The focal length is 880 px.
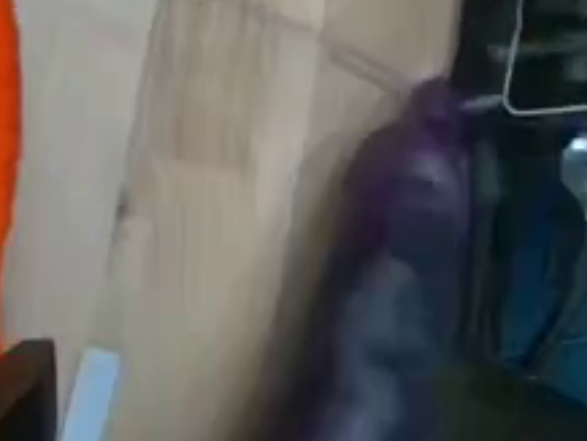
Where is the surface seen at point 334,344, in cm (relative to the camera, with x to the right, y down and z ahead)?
(0.9, 3.2, 22.9)

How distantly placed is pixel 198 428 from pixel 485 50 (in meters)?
0.133

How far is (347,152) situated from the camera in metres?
0.246

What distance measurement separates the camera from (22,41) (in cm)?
18.8

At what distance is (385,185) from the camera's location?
24.1 centimetres

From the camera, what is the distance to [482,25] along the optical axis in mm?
263

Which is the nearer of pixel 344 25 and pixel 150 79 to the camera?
pixel 150 79

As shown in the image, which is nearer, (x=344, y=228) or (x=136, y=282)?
(x=136, y=282)

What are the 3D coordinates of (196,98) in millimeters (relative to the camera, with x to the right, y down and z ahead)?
(-25, -30, 216)

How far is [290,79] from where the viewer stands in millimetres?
235

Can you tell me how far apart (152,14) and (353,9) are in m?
0.064

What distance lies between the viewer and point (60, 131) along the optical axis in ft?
0.635

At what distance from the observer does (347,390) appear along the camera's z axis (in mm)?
224

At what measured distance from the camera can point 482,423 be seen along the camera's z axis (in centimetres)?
8.5

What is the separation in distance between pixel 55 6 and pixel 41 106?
2.3 cm

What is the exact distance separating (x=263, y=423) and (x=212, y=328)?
3.0 cm

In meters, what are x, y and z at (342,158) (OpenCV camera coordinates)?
(0.012, -0.017, 0.246)

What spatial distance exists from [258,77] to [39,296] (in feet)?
0.267

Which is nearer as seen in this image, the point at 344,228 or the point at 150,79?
the point at 150,79

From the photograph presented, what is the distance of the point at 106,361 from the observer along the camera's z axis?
0.658 ft
